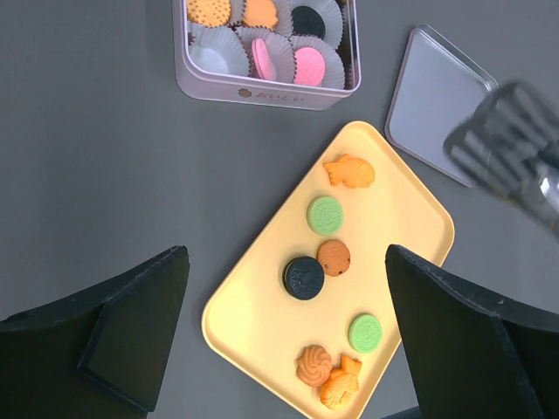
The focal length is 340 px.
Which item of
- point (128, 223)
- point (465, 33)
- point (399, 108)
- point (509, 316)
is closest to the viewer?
point (509, 316)

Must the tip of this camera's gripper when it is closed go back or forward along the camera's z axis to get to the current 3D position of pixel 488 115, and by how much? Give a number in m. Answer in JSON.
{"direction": "forward", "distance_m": 0.059}

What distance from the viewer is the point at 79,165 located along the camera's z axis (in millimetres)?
293

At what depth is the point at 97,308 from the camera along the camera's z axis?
8.2cm

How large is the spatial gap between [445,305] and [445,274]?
1.6 cm

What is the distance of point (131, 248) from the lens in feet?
1.00

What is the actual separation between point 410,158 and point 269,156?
0.672ft

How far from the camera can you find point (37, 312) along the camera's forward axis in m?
0.08

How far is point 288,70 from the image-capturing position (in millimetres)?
354

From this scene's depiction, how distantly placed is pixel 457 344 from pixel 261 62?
0.31 m

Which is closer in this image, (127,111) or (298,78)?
(127,111)

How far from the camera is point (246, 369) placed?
336mm

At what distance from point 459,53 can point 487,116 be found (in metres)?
0.36

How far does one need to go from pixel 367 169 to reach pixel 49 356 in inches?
14.58

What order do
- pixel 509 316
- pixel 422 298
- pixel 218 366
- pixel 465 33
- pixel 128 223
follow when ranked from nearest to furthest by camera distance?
pixel 509 316 → pixel 422 298 → pixel 128 223 → pixel 218 366 → pixel 465 33

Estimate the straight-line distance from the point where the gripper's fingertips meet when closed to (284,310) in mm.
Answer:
228

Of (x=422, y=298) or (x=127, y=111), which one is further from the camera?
(x=127, y=111)

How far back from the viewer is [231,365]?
334 mm

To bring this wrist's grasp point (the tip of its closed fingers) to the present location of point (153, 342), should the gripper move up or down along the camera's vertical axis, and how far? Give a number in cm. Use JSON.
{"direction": "down", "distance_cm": 2.5}

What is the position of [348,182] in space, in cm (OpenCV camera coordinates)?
(7.5, -3.2, 39.5)

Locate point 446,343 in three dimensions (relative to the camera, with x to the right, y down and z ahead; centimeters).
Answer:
(4.4, 3.6, 9.1)

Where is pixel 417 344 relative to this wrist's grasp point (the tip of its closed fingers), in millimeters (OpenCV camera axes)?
(43, 26, -36)

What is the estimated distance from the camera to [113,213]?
11.88 inches

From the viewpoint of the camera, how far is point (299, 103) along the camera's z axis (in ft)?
1.22

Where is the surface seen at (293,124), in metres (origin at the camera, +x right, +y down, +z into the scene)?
(0.011, -0.097, 0.384)

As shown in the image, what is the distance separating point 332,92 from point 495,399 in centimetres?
32.1

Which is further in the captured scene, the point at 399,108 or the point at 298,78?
the point at 399,108
